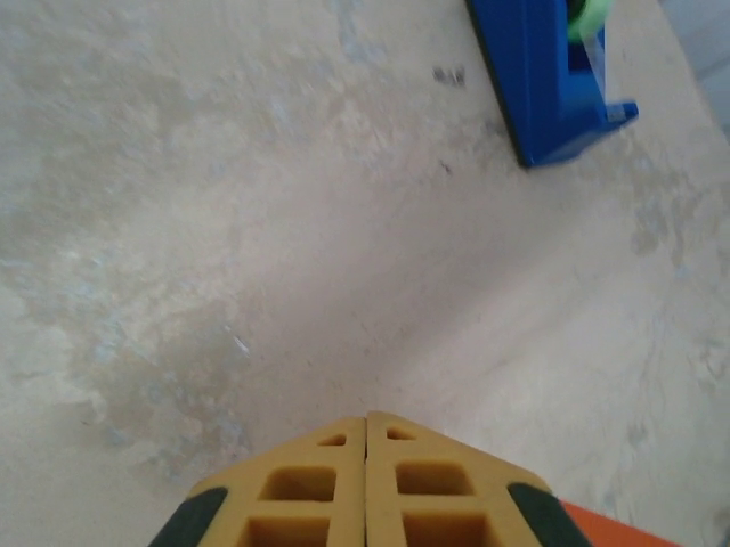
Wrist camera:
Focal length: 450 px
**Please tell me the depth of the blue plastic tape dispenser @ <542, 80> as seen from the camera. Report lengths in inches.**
The blue plastic tape dispenser @ <542, 80> sits about 12.1 in away.

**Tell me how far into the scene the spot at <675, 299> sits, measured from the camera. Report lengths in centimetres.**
39.2 cm or so.

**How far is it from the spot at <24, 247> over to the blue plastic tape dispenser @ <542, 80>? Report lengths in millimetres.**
The distance is about 325 mm.

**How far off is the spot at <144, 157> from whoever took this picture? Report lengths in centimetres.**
The spot at <144, 157> sits about 23.2 cm away.

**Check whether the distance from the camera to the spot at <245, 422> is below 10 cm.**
No.

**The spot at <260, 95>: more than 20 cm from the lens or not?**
Yes.

